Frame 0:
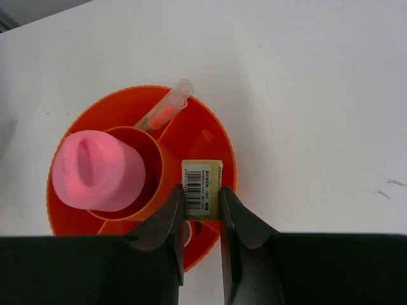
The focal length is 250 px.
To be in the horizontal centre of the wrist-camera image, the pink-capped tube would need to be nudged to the right.
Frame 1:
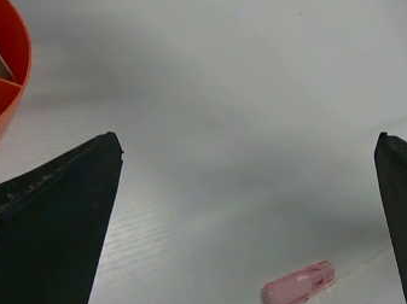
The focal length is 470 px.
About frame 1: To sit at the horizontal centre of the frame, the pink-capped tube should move left.
